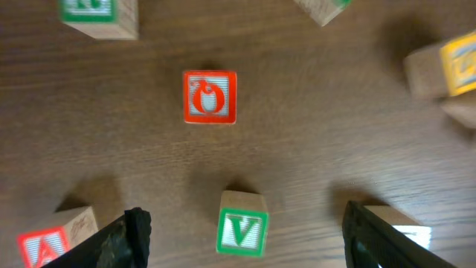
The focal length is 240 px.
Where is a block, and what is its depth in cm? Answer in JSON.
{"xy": [243, 222], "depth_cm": 15.4}
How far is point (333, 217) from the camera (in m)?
0.187
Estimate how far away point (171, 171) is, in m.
0.181
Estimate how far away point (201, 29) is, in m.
0.171
